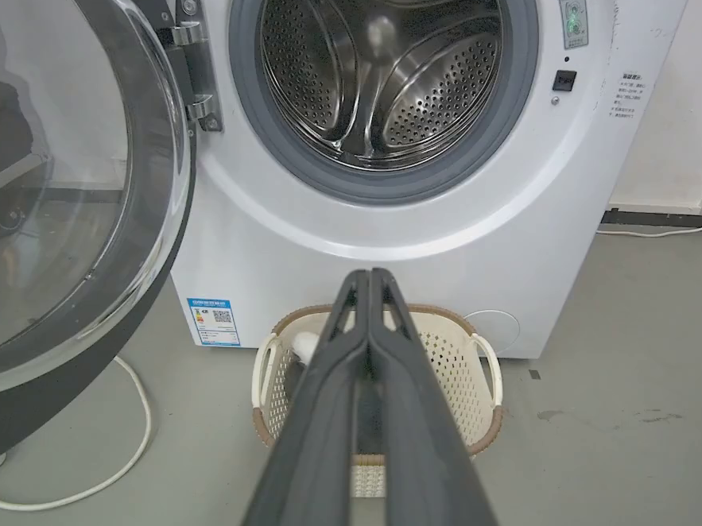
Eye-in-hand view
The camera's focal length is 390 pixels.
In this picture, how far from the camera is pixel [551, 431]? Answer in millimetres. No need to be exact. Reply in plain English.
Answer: About 581 mm.
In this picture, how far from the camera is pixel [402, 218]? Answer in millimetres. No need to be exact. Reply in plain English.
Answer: About 529 mm.
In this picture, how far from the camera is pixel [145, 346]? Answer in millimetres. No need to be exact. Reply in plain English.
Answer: About 734 mm.
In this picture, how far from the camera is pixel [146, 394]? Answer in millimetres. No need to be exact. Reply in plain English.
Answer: About 651 mm.
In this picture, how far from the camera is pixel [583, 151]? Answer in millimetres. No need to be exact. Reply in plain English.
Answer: About 434 mm.
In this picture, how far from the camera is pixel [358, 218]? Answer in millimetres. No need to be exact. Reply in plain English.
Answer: About 533 mm.
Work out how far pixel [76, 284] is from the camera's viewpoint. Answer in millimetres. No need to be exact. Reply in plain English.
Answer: 342 mm.
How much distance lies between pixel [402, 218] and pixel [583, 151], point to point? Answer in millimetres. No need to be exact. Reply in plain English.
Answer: About 235 mm.
